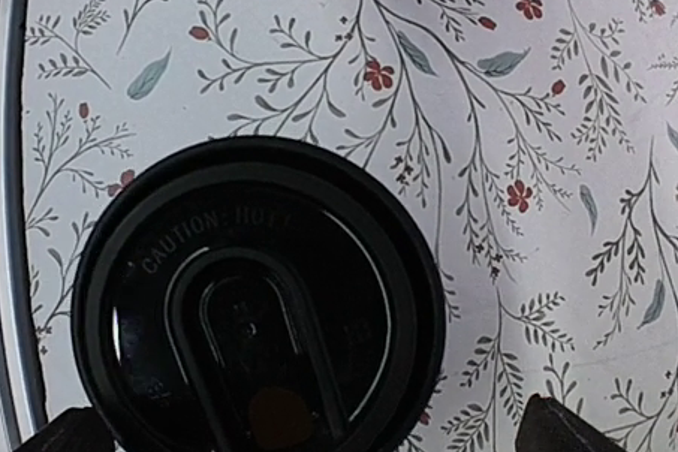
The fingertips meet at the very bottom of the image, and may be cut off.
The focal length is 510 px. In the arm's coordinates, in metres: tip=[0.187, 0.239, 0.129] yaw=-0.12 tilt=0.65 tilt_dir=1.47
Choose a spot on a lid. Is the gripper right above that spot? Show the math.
Lid: at (256, 324)
Where the gripper would land: (310, 431)
Error right in the image ≈ -0.010 m
Error up in the image ≈ 0.023 m
Image right, in the arm's axes = (cos(yaw), sin(yaw)) = (cos(-0.12), sin(-0.12)) = (0.993, -0.120)
Image up, in the arm's axes = (-sin(yaw), cos(yaw)) = (0.120, 0.993)
Move = error right × image right + error up × image up = -0.010 × (0.993, -0.120) + 0.023 × (0.120, 0.993) = (-0.007, 0.024) m
Goal = tip + move = (0.187, 0.239) + (-0.007, 0.024) = (0.180, 0.263) m
Length of the move = √((-0.007)² + 0.024²) = 0.025 m
Lined up (within 0.02 m)? 0.025 ≥ 0.02, so no
